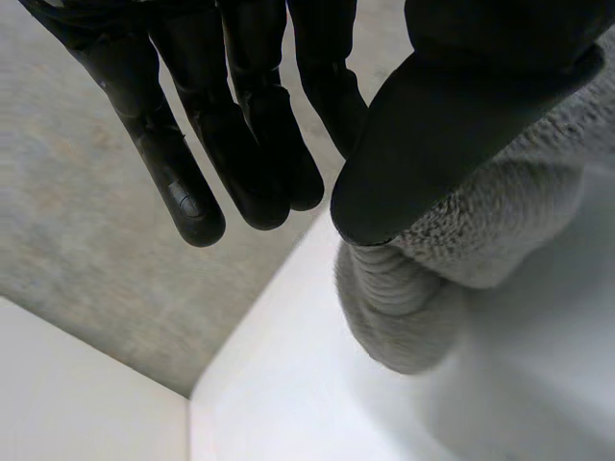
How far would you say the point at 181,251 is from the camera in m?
0.719

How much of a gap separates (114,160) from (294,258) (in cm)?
37.2

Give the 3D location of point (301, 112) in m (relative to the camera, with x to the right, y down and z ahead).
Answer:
(-0.015, -0.244, 0.761)

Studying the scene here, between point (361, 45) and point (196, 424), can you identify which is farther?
point (361, 45)

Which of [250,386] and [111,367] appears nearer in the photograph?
[250,386]

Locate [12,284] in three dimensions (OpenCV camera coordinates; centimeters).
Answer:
(-51.1, 8.8, 64.4)

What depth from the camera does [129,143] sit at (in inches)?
26.54

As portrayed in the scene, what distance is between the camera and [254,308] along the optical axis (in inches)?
29.37

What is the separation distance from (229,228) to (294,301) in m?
0.221

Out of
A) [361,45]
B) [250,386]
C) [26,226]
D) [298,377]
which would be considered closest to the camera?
[298,377]

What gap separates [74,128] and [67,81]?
78 millimetres

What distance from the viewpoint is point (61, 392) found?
541mm

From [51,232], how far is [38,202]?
0.056 m

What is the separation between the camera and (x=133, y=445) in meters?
0.533

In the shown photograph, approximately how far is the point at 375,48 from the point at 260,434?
0.748 meters

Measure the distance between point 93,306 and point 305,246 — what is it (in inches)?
15.95

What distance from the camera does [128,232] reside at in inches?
27.11

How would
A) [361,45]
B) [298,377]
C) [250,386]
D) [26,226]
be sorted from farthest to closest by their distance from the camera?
[361,45], [26,226], [250,386], [298,377]

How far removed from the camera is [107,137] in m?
0.662

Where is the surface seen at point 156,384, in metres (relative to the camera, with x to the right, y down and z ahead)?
(-0.288, 0.286, 0.709)

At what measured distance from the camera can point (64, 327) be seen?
675 mm

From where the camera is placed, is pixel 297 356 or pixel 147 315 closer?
pixel 297 356

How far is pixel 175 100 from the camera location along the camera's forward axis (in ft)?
2.245
